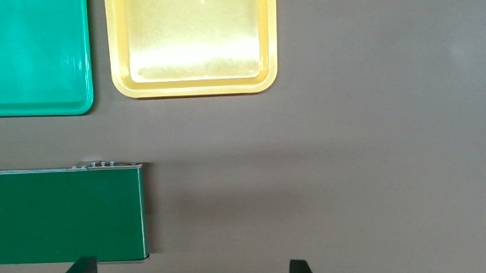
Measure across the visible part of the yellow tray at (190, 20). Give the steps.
Real span ≈ 26.5 cm
Opposite edges: (107, 21), (276, 17)
Span in the image = √((276 - 107)² + (21 - 17)²) = 169 px
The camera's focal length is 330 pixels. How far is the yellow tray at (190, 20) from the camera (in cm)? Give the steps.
Depth = focal length · real span / span in the image = 330 · 26.5 / 169 = 51.7 cm
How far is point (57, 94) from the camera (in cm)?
54.9
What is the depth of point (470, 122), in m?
0.56
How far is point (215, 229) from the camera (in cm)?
58.6
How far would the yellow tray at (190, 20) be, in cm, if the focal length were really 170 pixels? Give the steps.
Depth = focal length · real span / span in the image = 170 · 26.5 / 169 = 26.7 cm
